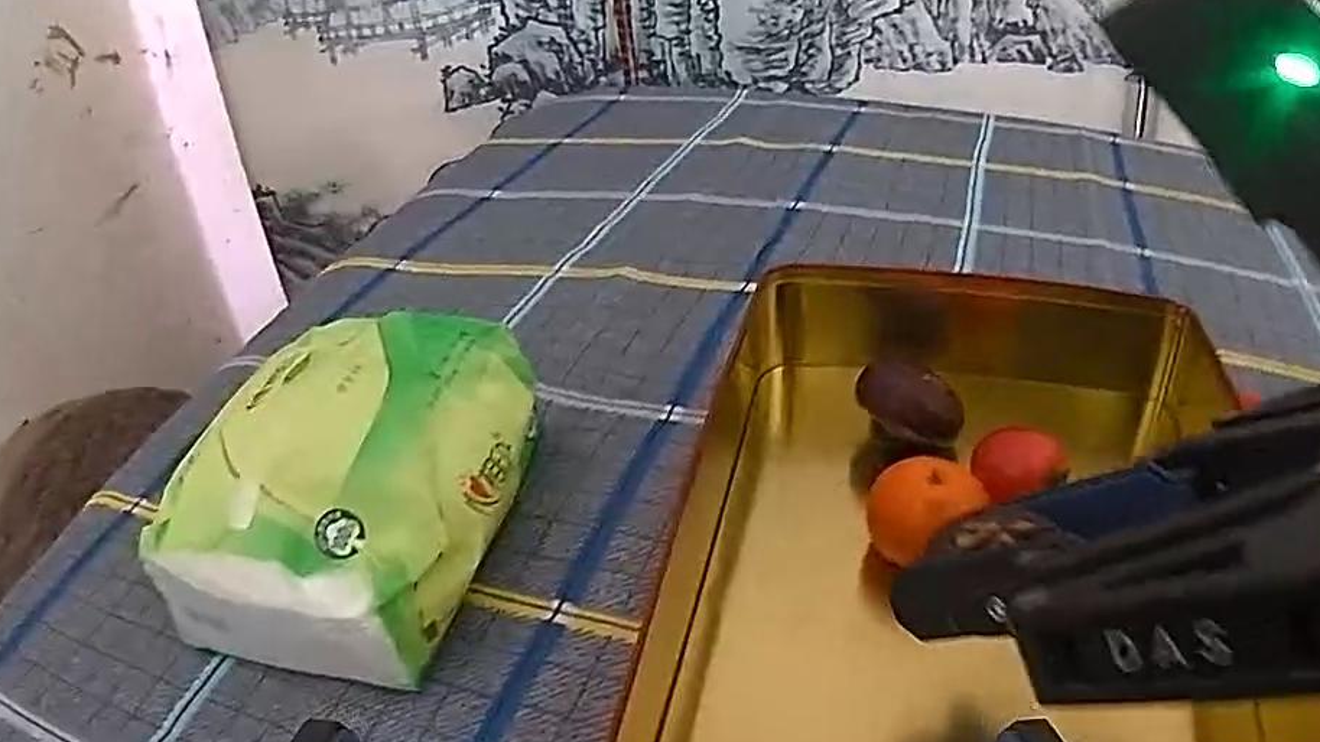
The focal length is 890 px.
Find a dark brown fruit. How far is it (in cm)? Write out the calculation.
Position in the image: (903, 399)
Endpoints: (855, 387), (964, 419)
Apparent size = √((964 - 855)² + (419 - 387)²) = 114 px
Physical size ≈ 4.0 cm
Distance = focal length × physical size / apparent size = 890 × 4.0 / 114 = 31.2 cm
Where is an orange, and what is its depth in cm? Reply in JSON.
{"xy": [919, 495], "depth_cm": 26.0}
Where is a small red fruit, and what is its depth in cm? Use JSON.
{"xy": [1015, 464], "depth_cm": 27.3}
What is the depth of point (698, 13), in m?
0.736
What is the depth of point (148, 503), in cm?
33.6
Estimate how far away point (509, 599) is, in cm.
28.3
